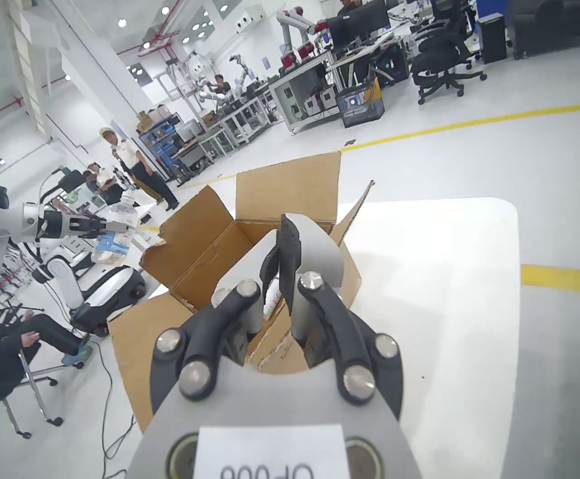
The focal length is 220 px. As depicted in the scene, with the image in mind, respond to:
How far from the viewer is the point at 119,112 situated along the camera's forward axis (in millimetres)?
3924

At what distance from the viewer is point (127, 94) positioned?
396.6 cm

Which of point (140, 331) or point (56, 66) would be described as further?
point (56, 66)

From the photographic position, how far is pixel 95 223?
45.8 centimetres

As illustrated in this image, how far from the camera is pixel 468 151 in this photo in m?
1.409

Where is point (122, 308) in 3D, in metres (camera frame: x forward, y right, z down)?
(2.067, -1.506, 0.722)

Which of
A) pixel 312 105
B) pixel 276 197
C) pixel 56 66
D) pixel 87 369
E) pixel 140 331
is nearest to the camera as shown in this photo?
pixel 140 331

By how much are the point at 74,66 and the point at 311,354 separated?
5.537 m

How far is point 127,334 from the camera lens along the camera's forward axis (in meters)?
0.336

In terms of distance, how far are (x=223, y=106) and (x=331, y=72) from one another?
9.423ft

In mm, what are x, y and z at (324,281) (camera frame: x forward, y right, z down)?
(87, 18, 20)

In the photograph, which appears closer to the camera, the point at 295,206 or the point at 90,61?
the point at 295,206

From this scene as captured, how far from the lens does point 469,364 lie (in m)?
0.267

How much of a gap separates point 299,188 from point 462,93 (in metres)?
2.734

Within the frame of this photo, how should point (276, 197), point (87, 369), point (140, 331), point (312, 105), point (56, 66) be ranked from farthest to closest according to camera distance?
point (56, 66) → point (312, 105) → point (87, 369) → point (276, 197) → point (140, 331)

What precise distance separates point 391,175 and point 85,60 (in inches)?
204.96

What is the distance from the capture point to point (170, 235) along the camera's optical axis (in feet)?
1.503

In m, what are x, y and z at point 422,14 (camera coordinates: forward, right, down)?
(3.459, 2.612, -3.953)

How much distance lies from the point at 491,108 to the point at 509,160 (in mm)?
825

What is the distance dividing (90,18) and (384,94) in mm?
5490

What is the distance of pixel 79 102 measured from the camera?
478.3 cm

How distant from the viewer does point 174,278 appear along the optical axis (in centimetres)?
47.6
